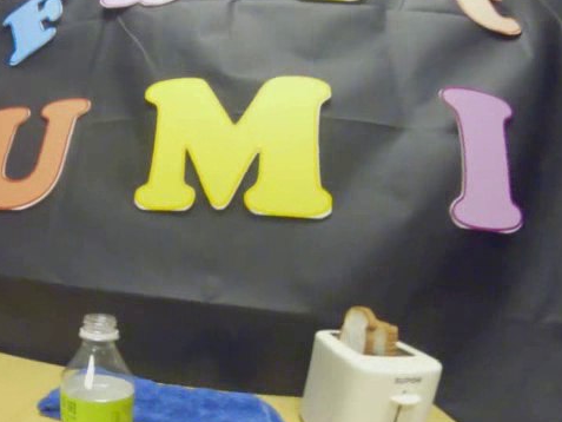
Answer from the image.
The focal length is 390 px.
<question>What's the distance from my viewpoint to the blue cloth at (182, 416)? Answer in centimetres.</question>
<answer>It's roughly 43.5 cm from the lens.</answer>
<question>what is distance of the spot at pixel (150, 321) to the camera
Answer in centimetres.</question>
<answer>About 62.3 cm from the camera.</answer>
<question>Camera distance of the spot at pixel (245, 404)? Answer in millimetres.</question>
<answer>The spot at pixel (245, 404) sits about 496 mm away.</answer>
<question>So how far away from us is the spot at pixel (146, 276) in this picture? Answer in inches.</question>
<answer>Somewhere near 25.3 in.</answer>
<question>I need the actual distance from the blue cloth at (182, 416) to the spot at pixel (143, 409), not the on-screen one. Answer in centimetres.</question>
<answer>I get 5.7 cm.</answer>
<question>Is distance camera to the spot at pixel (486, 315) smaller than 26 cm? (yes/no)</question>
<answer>No.</answer>
